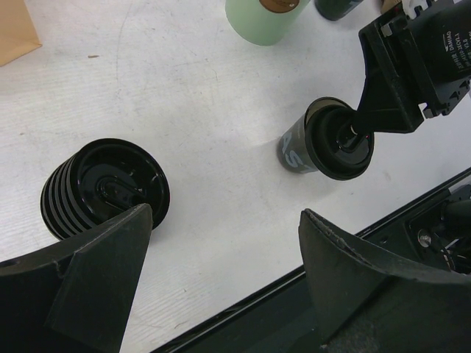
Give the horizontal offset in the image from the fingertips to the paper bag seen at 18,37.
224 millimeters left
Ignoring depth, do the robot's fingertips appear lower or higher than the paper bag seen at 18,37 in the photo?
lower
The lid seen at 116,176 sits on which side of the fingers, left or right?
left
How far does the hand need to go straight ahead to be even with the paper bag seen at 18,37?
about 221 millimeters
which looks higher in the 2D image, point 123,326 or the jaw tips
the jaw tips
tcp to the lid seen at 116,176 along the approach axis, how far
about 80 millimeters
